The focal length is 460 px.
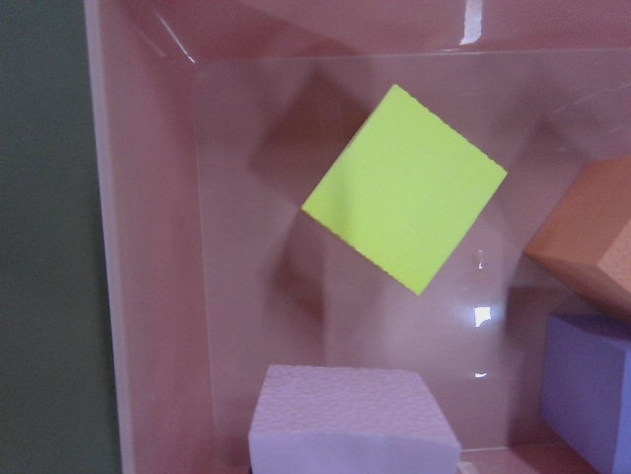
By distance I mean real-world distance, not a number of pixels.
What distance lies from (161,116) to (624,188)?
0.211 meters

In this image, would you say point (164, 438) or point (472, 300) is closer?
point (164, 438)

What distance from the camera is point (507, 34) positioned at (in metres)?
0.227

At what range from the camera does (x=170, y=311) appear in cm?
19.4

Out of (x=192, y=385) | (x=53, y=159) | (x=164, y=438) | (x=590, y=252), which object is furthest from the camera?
(x=53, y=159)

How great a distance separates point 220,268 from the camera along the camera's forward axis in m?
0.249

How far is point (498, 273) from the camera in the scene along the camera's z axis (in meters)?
0.254

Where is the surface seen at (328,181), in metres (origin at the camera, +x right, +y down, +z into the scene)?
(0.005, -0.024, 0.186)

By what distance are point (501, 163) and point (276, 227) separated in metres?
0.127

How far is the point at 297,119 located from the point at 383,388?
0.538 ft

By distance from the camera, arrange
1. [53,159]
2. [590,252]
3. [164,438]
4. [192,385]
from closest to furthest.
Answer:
[164,438], [590,252], [192,385], [53,159]

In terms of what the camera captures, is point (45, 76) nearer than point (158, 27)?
No

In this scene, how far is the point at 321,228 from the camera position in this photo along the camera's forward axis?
0.816ft

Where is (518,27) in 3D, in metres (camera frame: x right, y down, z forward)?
(0.098, -0.102, 0.221)

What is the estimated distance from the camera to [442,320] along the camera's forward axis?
0.255 metres

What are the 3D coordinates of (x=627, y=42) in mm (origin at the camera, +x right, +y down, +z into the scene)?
(167, -105, 244)

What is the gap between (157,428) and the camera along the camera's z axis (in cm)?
17.3

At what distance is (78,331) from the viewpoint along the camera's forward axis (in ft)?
0.824

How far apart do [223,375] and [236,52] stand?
0.172 meters

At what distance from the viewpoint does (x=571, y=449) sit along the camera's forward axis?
254 millimetres

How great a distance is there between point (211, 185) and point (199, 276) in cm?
4.9

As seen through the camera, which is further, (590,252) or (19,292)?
(19,292)

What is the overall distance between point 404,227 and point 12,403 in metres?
0.237
